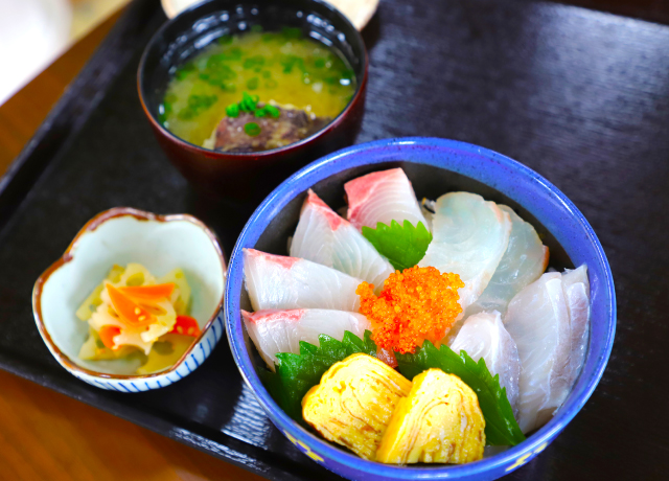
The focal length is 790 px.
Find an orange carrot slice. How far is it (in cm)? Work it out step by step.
Pixel: (148, 291)
Opposite edges: (120, 291), (174, 290)
Apparent size = sqrt((174 - 120)^2 + (291 - 290)^2) = 54 px
Actual size: about 2.4 cm
Distance from the camera = focal length * actual size / apparent size = 790 * 2.4 / 54 = 35.1 cm
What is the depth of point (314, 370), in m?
0.31
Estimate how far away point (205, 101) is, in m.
0.41
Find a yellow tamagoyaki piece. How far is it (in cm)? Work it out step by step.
Pixel: (355, 403)
Opposite edges: (322, 434), (390, 367)
Apparent size = sqrt((390 - 322)^2 + (434 - 367)^2) = 95 px
Actual size: about 3.5 cm
Distance from the camera = focal length * actual size / apparent size = 790 * 3.5 / 95 = 29.1 cm
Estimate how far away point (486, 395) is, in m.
0.30
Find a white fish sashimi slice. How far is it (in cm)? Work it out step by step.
Pixel: (541, 347)
Opposite edges: (537, 427), (544, 274)
Apparent size = sqrt((544 - 537)^2 + (427 - 274)^2) = 153 px
Actual size: about 6.0 cm
Distance from the camera = focal length * actual size / apparent size = 790 * 6.0 / 153 = 31.0 cm
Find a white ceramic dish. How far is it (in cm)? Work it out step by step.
Pixel: (127, 249)
Opposite edges: (43, 337), (216, 241)
Apparent size = sqrt((216 - 43)^2 + (337 - 241)^2) = 198 px
Actual size: about 9.5 cm
Distance from the camera = focal length * actual size / apparent size = 790 * 9.5 / 198 = 37.9 cm
